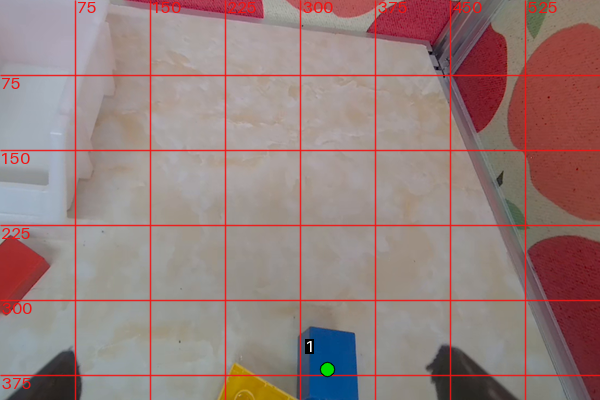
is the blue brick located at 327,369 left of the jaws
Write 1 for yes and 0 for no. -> 0
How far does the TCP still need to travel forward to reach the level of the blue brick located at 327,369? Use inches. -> approximately 3.6 inches
